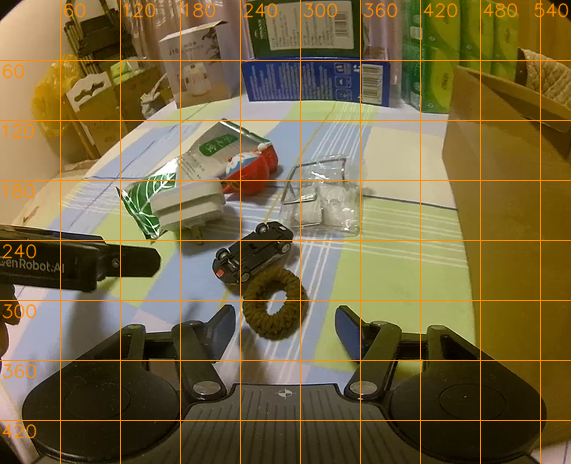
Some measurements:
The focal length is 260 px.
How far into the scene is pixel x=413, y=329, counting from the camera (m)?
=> I'd estimate 0.163 m.
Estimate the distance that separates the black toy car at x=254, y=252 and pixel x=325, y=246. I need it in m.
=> They're about 0.061 m apart.
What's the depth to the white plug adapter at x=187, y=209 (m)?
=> It's 0.208 m away.
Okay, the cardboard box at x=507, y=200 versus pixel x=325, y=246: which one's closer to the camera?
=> The cardboard box at x=507, y=200 is closer to the camera.
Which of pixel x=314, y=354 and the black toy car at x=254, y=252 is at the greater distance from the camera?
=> The black toy car at x=254, y=252, I'd say.
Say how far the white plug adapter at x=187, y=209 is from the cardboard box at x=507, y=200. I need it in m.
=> roughly 0.234 m
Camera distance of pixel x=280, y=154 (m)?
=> The depth is 0.331 m.
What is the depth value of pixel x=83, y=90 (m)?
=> 0.959 m.
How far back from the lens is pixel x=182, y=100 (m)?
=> Pixel x=182, y=100 sits about 0.522 m away.
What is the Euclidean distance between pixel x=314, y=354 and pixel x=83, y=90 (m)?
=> Somewhere around 1.654 m.
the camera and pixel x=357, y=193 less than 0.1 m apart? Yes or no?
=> No
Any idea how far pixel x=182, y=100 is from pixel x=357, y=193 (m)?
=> Best guess: 0.497 m.
